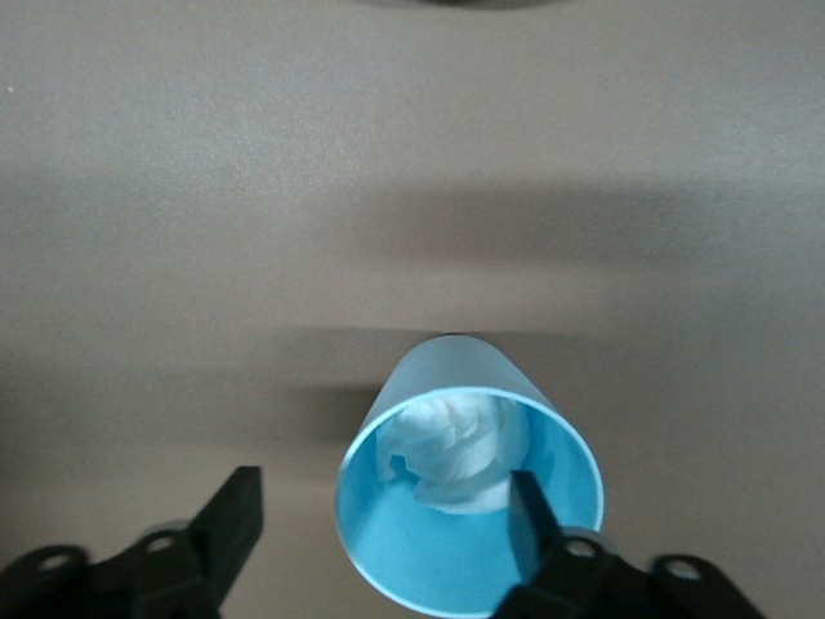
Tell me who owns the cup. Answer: I can't tell from the photo who owns the cup.
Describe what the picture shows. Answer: A light blue cup with a crumpled white wad inside sits on a plain greyish surface, with two black gripper fingers at the bottom edge of the view.
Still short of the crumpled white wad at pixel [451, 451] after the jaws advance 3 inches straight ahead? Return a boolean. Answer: False
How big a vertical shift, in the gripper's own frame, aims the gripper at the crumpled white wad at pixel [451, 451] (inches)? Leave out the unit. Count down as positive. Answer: -0.2
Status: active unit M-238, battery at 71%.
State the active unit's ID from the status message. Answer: The active unit's ID is M-238.
